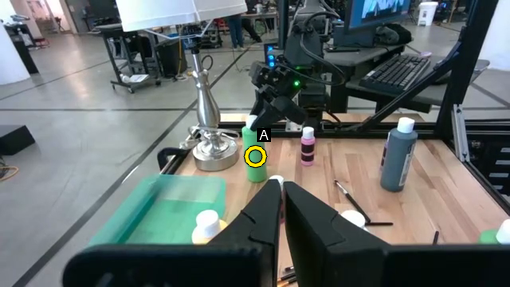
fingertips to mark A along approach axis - 0.37 m
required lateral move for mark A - left
